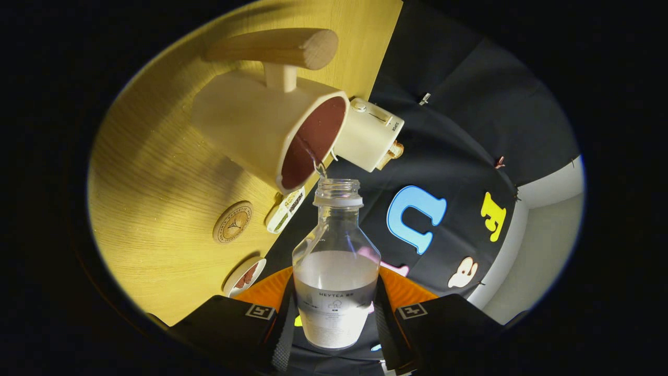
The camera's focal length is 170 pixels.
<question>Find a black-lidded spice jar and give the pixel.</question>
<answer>No black-lidded spice jar in view, so I can't say.</answer>
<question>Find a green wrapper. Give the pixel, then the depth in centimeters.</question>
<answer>This photo doesn't show any green wrapper.</answer>
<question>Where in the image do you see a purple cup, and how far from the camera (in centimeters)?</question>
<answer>This photo doesn't show any purple cup.</answer>
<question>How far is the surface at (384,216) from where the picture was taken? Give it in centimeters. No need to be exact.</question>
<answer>The surface at (384,216) is at a depth of 73 cm.</answer>
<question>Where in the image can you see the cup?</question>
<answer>(266,130)</answer>
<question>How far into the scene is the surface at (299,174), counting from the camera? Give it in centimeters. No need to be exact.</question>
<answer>Seen from the camera, the surface at (299,174) lies at a depth of 11 cm.</answer>
